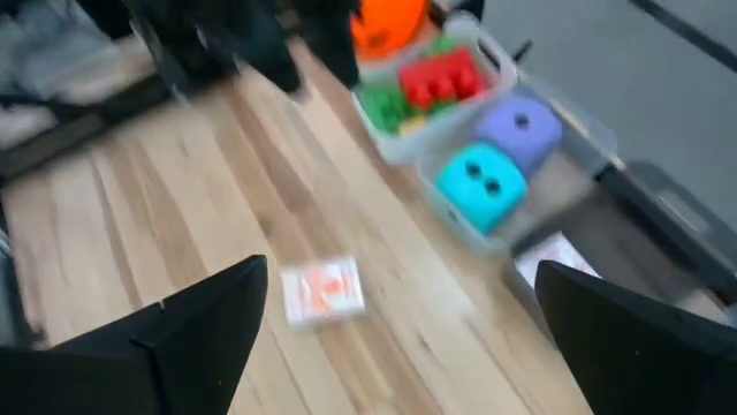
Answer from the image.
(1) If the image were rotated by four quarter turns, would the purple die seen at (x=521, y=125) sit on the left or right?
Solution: right
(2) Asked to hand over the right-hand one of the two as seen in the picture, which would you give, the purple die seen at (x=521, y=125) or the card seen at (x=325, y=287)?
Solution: the purple die
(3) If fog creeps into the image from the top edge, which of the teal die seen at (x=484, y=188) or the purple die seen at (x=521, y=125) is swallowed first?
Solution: the purple die
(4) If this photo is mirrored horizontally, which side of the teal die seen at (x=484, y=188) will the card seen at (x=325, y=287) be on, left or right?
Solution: right
